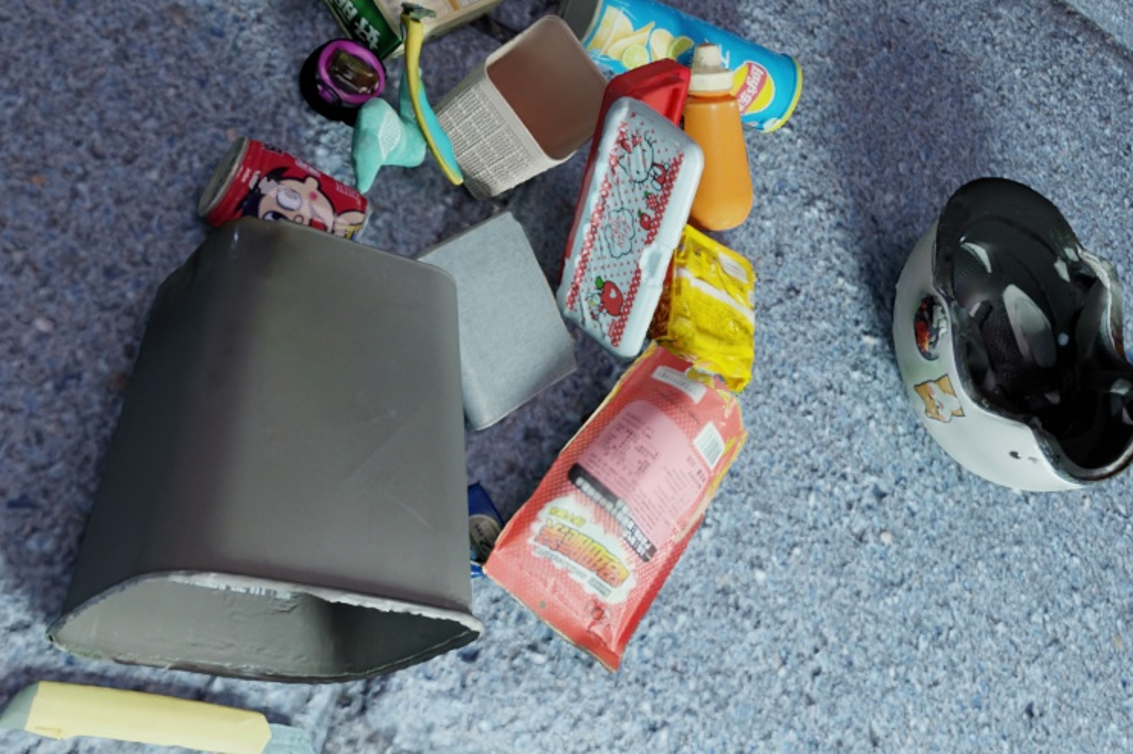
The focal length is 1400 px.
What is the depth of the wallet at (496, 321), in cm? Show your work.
Opposite edges: (456, 235), (528, 400)
Actual span across the view ≈ 12.9 cm
Span in the image = sqrt((528 - 456)^2 + (400 - 235)^2) = 180 px
Depth = focal length * actual span / span in the image = 1400 * 12.9 / 180 = 100.3 cm
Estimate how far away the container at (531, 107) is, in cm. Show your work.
Opposite edges: (456, 159), (593, 61)
Actual span across the view ≈ 12.4 cm
Span in the image = sqrt((593 - 456)^2 + (159 - 61)^2) = 168 px
Depth = focal length * actual span / span in the image = 1400 * 12.4 / 168 = 103.3 cm
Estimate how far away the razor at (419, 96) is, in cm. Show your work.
Opposite edges: (418, 5), (453, 185)
Actual span across the view ≈ 12.8 cm
Span in the image = sqrt((453 - 418)^2 + (185 - 5)^2) = 183 px
Depth = focal length * actual span / span in the image = 1400 * 12.8 / 183 = 97.9 cm
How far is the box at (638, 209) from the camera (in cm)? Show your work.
Opposite edges: (673, 59), (596, 342)
Actual span across the view ≈ 21.0 cm
Span in the image = sqrt((673 - 596)^2 + (342 - 59)^2) = 293 px
Depth = focal length * actual span / span in the image = 1400 * 21.0 / 293 = 100.3 cm
